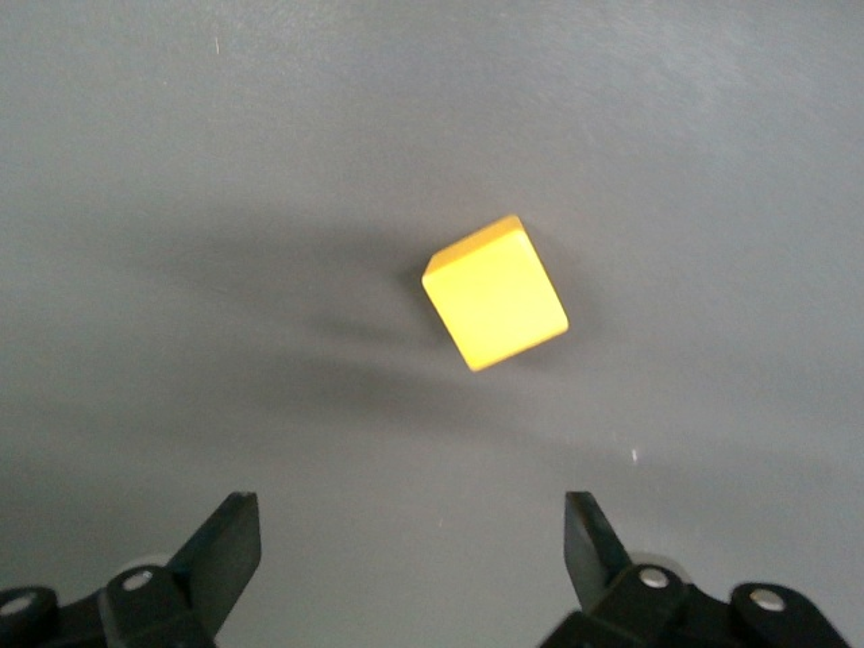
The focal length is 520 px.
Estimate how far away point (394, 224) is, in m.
0.27
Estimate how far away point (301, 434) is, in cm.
31.4
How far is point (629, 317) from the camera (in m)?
0.28
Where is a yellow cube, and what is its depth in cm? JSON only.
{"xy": [488, 284], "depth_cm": 23.0}
